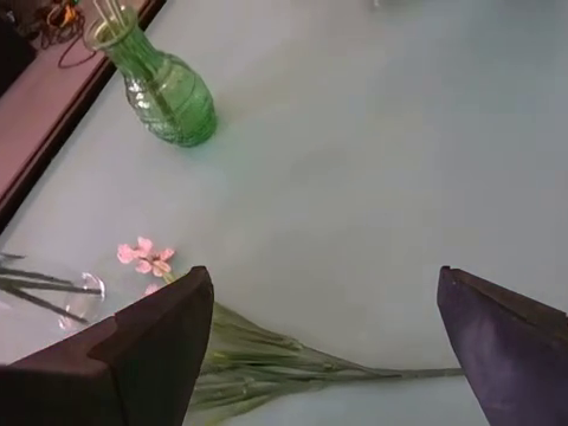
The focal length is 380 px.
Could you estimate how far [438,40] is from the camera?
36.7 cm

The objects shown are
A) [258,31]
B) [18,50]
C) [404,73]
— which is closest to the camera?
[404,73]

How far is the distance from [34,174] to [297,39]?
1.148 feet

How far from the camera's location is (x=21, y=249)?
425 mm

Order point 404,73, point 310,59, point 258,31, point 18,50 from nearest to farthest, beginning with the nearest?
point 404,73, point 310,59, point 258,31, point 18,50

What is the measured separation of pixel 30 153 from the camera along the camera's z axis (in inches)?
18.31

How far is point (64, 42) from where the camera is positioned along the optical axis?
243.3cm

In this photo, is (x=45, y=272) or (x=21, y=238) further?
(x=21, y=238)

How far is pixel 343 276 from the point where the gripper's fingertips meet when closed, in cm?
19.3

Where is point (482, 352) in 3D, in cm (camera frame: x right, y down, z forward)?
(4.5, 3.1, 8.4)

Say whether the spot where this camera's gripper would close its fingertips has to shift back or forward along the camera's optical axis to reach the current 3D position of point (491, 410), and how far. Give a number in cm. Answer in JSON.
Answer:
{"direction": "back", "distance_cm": 2.8}

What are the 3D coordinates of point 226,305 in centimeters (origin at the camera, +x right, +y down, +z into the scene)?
(-4.7, 7.7, 31.7)

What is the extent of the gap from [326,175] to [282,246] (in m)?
0.075

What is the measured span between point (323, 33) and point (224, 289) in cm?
29.5

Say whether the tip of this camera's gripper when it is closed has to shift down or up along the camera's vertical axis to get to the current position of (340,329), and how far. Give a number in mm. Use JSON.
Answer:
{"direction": "down", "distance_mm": 66}

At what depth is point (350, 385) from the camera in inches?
10.28

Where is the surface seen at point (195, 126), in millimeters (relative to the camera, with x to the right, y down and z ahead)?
(-86, -85, 378)

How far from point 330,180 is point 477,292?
0.256m

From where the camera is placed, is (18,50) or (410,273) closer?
(410,273)

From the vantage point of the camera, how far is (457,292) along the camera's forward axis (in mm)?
94

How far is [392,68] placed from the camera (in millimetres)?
371

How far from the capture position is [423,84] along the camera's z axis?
1.153 ft

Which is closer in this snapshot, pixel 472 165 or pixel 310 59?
pixel 472 165

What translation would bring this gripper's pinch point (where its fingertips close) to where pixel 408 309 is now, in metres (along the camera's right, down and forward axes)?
(0.077, 0.049, 0.162)

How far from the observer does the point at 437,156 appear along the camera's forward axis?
315 millimetres

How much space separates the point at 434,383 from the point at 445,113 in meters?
0.221

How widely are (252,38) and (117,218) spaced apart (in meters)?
0.258
